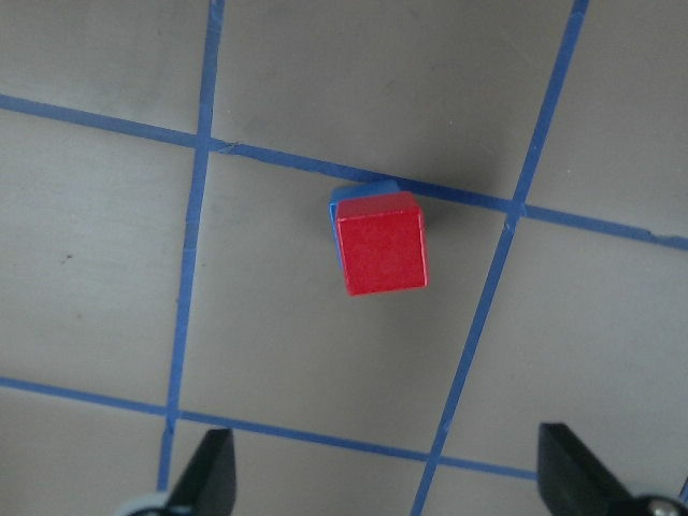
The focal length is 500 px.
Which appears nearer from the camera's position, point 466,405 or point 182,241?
point 182,241

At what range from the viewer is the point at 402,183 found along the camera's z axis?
36.9cm

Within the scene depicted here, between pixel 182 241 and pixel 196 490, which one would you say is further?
pixel 182 241

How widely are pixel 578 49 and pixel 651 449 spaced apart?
350 millimetres

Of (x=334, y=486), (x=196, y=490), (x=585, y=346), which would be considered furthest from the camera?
(x=334, y=486)

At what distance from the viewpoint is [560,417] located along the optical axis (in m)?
0.434

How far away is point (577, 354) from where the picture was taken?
0.414m

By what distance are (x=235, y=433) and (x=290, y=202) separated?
21.6cm

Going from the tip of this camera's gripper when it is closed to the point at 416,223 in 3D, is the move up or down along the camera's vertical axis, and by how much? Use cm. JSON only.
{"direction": "up", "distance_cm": 7.7}

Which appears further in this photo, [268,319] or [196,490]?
[268,319]

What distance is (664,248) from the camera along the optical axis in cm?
38.4

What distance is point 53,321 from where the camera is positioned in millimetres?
410

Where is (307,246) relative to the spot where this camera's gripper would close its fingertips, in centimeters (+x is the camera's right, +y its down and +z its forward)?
(-4.1, -6.6, 22.6)

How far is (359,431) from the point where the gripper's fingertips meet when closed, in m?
0.296

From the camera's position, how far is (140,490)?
465 millimetres

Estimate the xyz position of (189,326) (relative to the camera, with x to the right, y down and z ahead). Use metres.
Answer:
(-0.128, 0.056, 0.409)

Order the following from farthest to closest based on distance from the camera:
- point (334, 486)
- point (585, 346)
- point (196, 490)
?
point (334, 486)
point (585, 346)
point (196, 490)

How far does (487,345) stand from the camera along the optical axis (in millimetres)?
412

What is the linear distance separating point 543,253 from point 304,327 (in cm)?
19.7

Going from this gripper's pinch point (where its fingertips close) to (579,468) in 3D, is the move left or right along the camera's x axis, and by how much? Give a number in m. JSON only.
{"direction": "right", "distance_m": 0.044}

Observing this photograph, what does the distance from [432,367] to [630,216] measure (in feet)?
0.631

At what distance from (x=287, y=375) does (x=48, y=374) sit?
205 mm

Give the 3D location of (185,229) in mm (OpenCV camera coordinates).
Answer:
(-123, -22, 383)

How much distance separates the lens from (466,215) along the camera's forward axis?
0.377 meters

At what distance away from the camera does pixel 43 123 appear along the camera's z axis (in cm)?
35.9

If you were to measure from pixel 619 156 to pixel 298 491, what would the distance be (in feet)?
1.285

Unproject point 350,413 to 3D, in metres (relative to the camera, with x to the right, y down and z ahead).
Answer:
(0.004, 0.135, 0.435)
